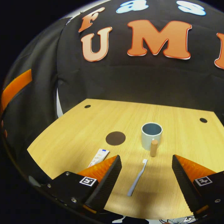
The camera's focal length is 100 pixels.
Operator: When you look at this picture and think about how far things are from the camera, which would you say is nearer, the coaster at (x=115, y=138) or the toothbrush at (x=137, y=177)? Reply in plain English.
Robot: The toothbrush, I think.
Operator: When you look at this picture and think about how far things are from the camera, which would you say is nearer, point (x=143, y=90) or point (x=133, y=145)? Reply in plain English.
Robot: Point (x=133, y=145), I think.
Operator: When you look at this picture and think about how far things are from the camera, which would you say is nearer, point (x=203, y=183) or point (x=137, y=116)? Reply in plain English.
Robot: Point (x=203, y=183), I think.
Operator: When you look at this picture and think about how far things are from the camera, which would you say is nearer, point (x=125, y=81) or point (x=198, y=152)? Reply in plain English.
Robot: Point (x=198, y=152), I think.
